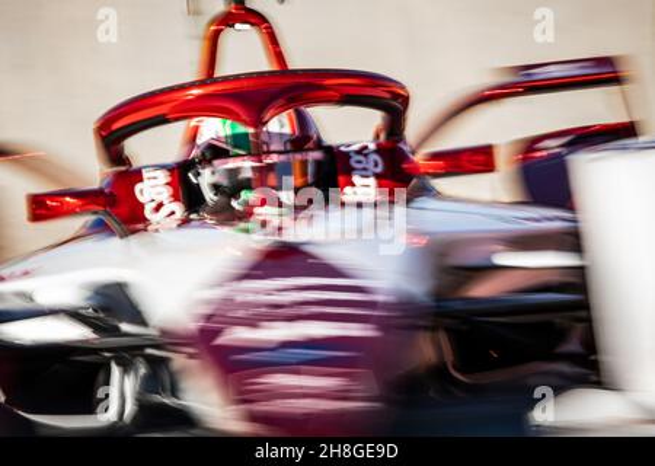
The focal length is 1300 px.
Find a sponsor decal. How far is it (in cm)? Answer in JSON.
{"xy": [363, 172], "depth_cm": 300.1}
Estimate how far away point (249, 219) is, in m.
2.975
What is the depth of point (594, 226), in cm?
289.8
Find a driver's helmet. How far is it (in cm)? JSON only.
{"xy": [256, 163], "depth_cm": 298.3}
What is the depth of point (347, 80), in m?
3.021
